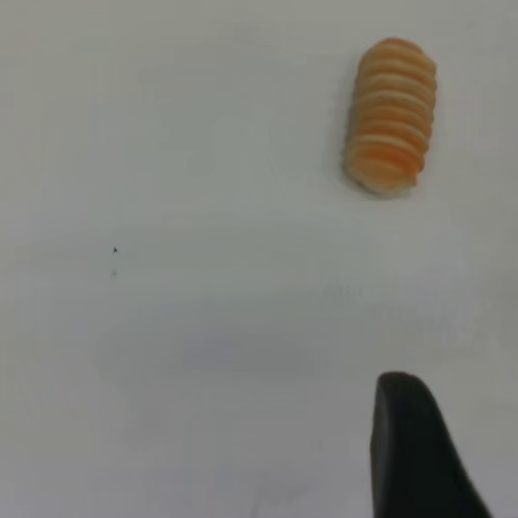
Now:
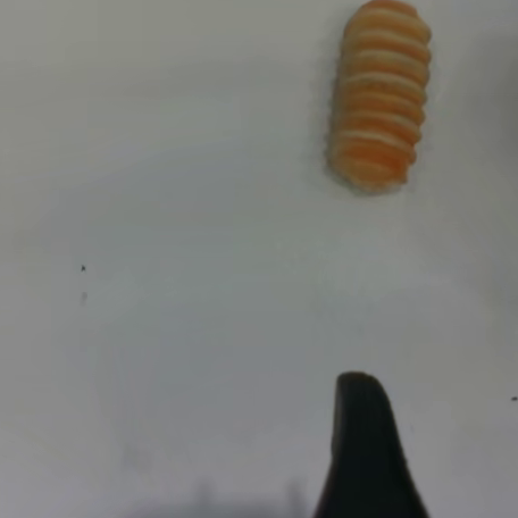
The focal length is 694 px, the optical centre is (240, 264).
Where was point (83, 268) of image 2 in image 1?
[114, 251]
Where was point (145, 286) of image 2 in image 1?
[172, 269]
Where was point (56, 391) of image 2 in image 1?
[82, 356]
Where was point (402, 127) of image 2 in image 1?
[413, 135]
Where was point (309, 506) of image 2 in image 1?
[324, 470]
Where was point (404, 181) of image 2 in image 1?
[415, 184]
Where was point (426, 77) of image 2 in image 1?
[433, 101]
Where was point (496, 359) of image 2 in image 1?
[506, 342]
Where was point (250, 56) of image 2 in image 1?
[275, 86]
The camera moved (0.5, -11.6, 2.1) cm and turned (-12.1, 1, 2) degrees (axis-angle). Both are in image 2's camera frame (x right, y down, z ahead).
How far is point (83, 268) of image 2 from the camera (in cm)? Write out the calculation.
Same point in image 1: (114, 251)
Lens distortion: small
Corrected for the turn = (114, 251) rotated by (12.1, -1, -2) degrees = (95, 106)
Shift in y = 106 - 268 = -162 px
Pixels from centre = 106 - 264 = -158 px
Depth = (focal length * move down - pixels from centre * move ahead) / shift = (694 * (-11.6) - (-158) * 2.1) / (-162) = (-8050.4 - (-331.8)) / (-162) = -7718.6 / (-162) = 47.6 cm
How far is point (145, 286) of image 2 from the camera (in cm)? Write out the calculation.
Same point in image 1: (172, 269)
Lens distortion: small
Corrected for the turn = (172, 269) rotated by (12.1, -1, -2) degrees = (156, 123)
Shift in y = 123 - 286 = -163 px
Pixels from centre = 123 - 264 = -141 px
Depth = (focal length * move down - pixels from centre * move ahead) / shift = (694 * (-11.6) - (-141) * 2.1) / (-163) = (-8050.4 - (-296.1)) / (-163) = -7754.3 / (-163) = 47.6 cm
